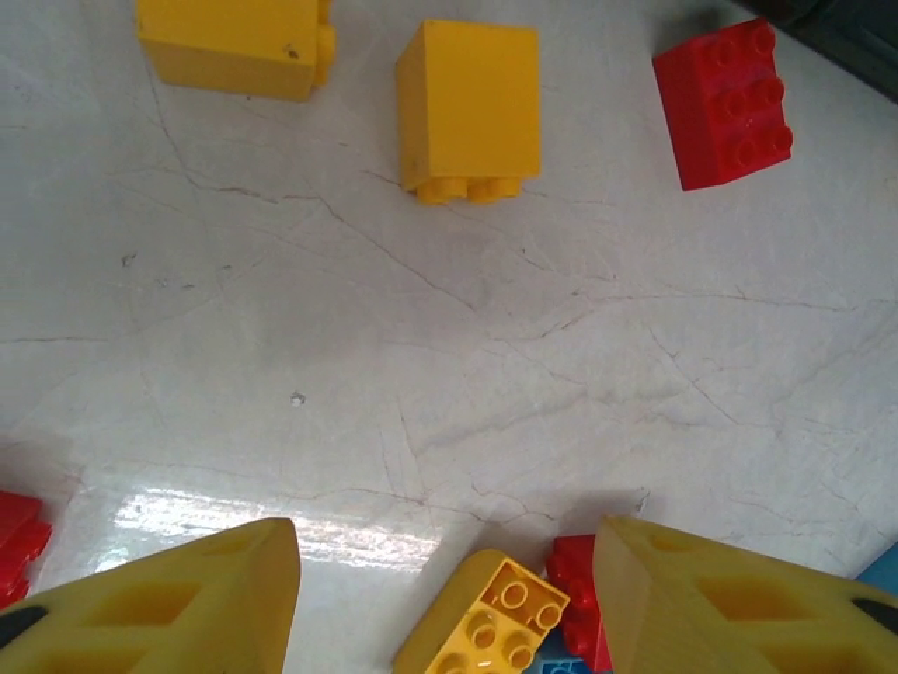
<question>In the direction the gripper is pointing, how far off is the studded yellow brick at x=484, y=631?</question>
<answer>approx. 1.9 in</answer>
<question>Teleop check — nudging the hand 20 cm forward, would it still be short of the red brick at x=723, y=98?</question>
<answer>no</answer>
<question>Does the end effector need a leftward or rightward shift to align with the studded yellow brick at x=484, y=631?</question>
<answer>right</answer>
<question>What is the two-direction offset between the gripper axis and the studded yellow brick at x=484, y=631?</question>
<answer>right: 0.5 in and down: 3.5 in</answer>
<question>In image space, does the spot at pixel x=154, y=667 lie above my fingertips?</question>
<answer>no</answer>
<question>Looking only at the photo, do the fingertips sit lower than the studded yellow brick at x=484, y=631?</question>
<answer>no</answer>
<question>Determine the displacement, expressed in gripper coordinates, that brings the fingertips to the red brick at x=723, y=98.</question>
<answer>right: 3.6 in, up: 2.5 in and forward: 4.9 in</answer>
